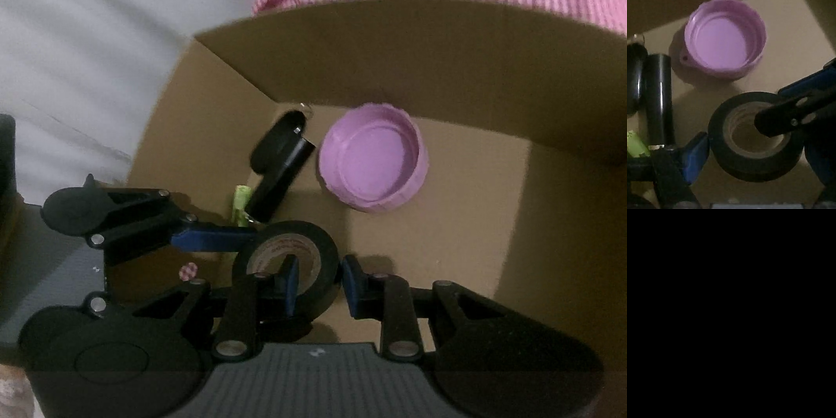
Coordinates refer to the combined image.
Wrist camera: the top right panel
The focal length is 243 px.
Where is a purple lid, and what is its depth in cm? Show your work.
Location: (724, 41)
Endpoints: (686, 23), (762, 52)
Size in the image = √((762 − 686)² + (52 − 23)²) = 81 px
Actual size ≈ 7.0 cm
Distance from the camera = focal length × actual size / size in the image = 243 × 7.0 / 81 = 21.0 cm
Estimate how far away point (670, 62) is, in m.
0.20
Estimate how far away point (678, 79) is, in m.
0.21
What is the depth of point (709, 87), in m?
0.21
